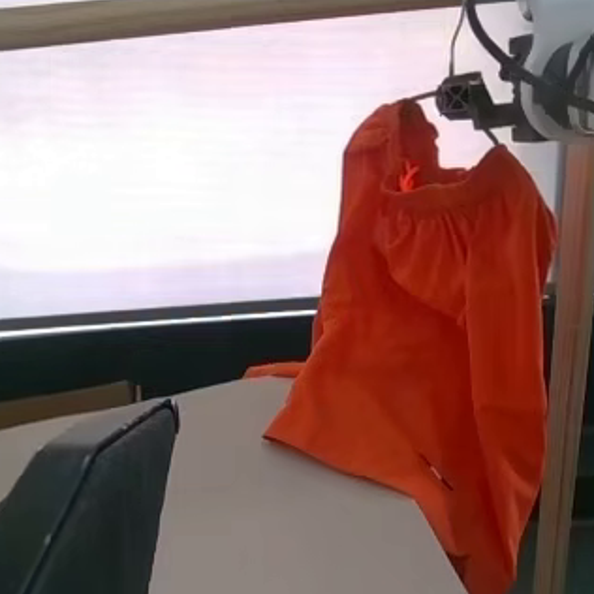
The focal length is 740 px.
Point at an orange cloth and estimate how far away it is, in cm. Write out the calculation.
Location: (416, 395)
Edge pixels: (377, 483), (518, 164)
Span in the image = sqrt((518 - 377)**2 + (483 - 164)**2) = 349 px
Real span ~ 24.8 cm
Depth = focal length * real span / span in the image = 740 * 24.8 / 349 = 52.6 cm
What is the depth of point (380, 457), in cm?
55.5
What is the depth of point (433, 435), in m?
0.571
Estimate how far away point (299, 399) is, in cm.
59.1
